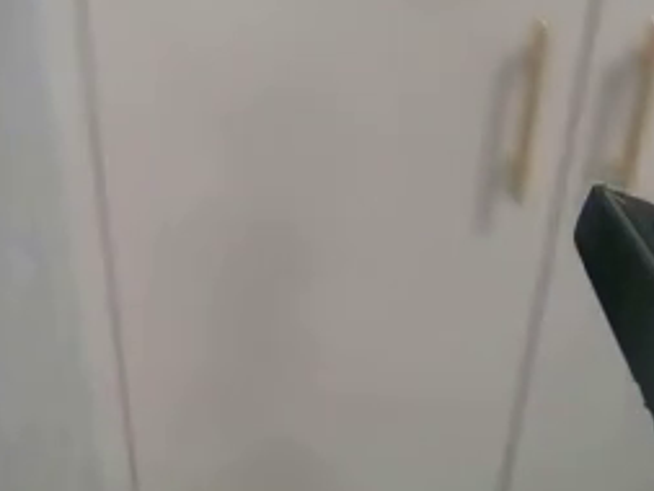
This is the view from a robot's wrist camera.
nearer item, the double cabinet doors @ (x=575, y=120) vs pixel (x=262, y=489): The double cabinet doors @ (x=575, y=120).
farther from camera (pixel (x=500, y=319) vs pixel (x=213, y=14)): Pixel (x=500, y=319).
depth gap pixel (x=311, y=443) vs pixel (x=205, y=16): 0.232m.
